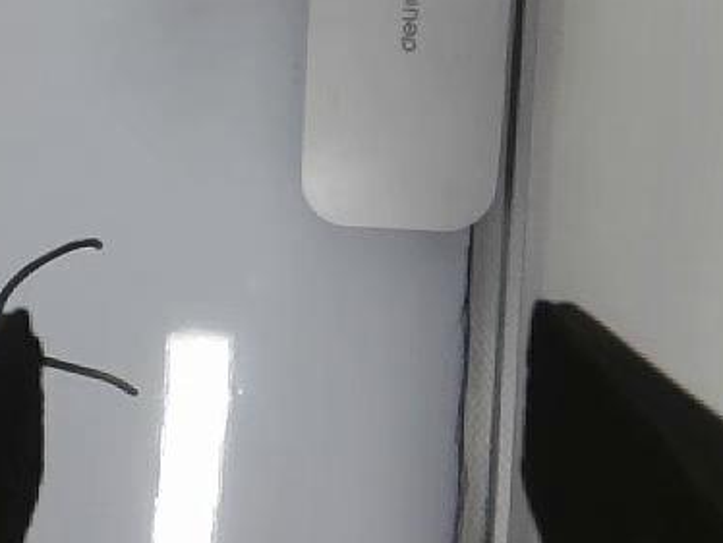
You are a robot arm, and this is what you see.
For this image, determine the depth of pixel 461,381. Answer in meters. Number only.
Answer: 0.335
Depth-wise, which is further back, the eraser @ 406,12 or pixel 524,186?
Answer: pixel 524,186
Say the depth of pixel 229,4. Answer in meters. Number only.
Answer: 0.312
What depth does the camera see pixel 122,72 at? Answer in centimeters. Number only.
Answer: 31.2
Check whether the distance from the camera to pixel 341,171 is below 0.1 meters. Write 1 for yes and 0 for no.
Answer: 0
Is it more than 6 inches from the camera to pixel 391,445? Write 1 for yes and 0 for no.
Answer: 1
